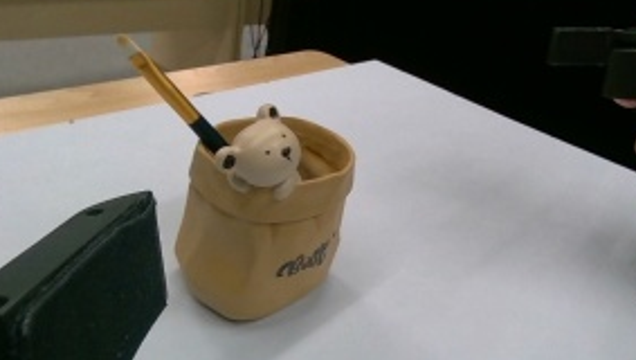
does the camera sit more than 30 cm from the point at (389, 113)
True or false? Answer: true
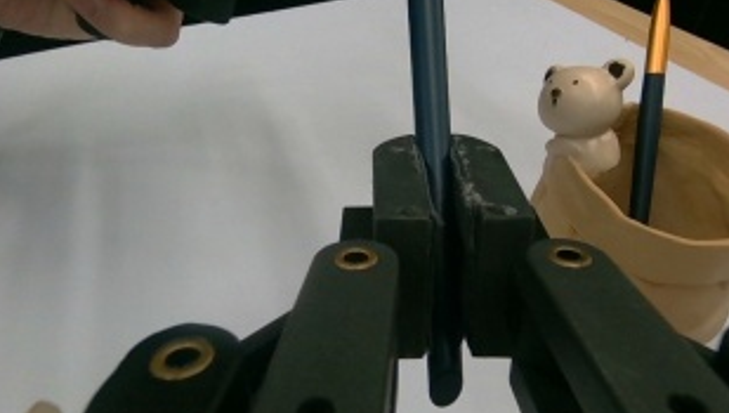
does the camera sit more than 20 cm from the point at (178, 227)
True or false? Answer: true
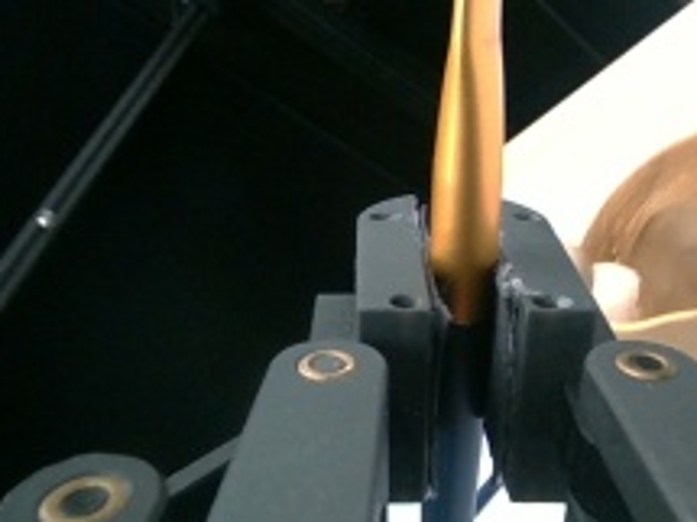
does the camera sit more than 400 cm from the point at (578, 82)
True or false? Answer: false
